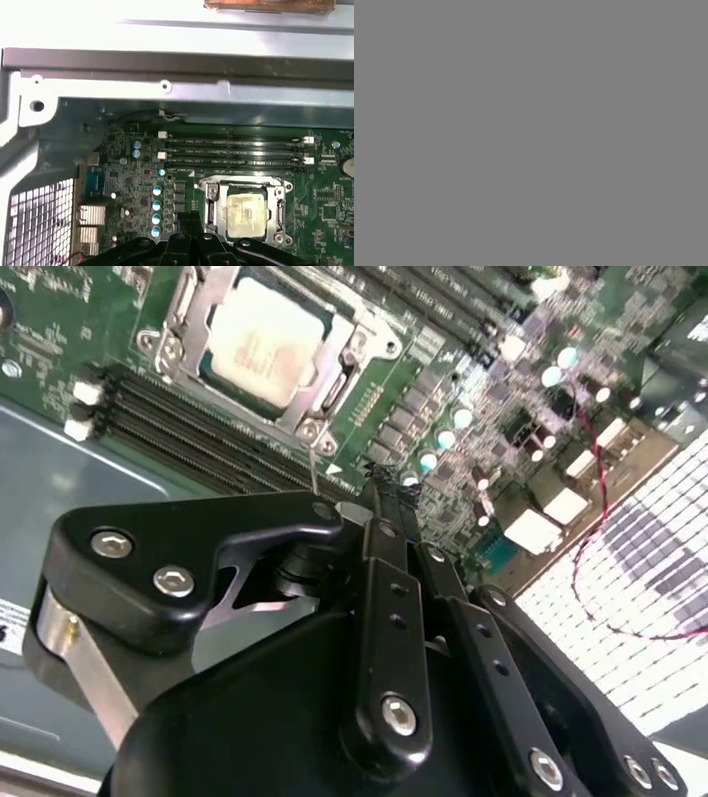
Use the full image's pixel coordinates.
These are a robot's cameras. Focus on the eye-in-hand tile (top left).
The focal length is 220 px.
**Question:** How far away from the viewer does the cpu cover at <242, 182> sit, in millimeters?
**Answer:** Depth: 229 millimeters.

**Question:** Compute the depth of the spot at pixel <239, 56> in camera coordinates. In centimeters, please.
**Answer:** The camera is 8.3 centimeters from the spot at pixel <239, 56>.

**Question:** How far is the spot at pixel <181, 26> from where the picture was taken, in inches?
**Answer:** Roughly 10.4 inches.

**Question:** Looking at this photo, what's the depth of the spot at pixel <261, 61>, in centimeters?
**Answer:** Roughly 8.5 centimeters from the viewpoint.

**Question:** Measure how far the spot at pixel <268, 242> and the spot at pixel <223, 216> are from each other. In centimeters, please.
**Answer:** Straight line: 5.4 centimeters.

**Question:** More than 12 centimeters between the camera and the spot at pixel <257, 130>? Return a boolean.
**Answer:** true

